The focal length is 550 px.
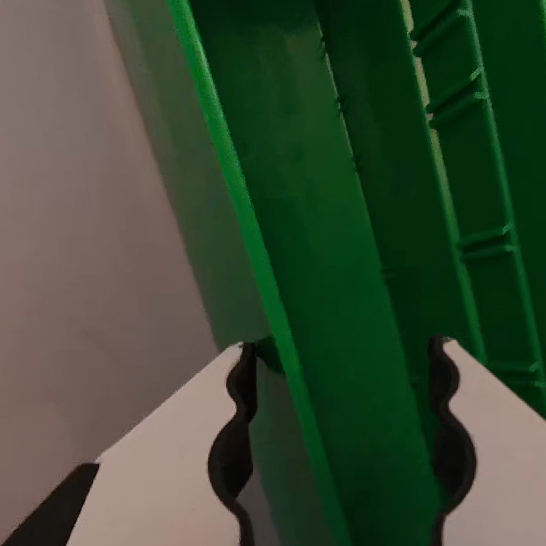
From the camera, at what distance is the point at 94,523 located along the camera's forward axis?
7.8cm

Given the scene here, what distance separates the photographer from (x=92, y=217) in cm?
21.4

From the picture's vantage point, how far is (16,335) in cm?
20.0

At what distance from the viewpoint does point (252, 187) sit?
221mm

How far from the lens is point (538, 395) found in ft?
0.556

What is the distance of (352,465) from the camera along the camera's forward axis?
213 millimetres

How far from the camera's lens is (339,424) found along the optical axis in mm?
215

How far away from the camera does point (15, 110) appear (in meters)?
0.212
